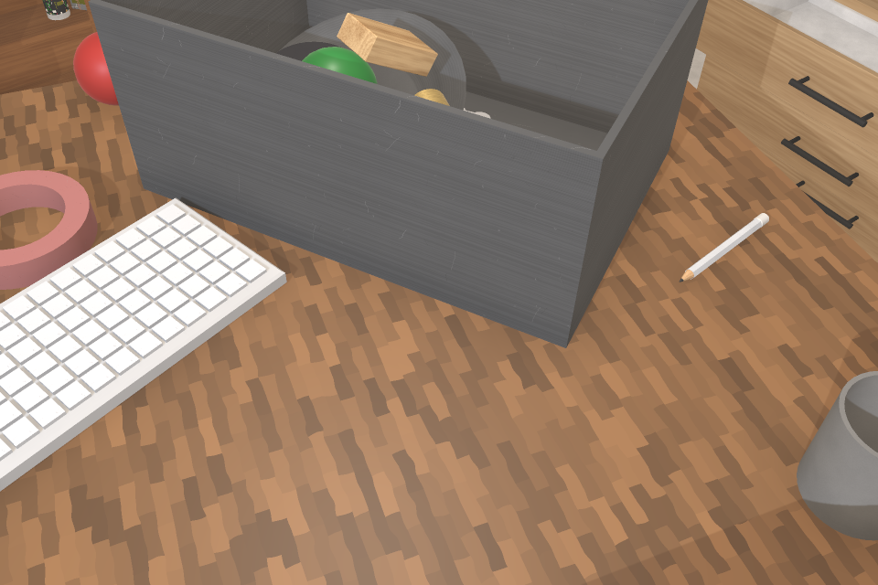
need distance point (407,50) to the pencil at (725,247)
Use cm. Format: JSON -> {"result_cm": 29.2}
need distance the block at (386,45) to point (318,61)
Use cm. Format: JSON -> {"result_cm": 5.4}
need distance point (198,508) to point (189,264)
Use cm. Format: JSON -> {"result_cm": 19.8}
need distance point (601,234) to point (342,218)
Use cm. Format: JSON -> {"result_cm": 18.9}
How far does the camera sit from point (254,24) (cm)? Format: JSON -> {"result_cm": 78.8}
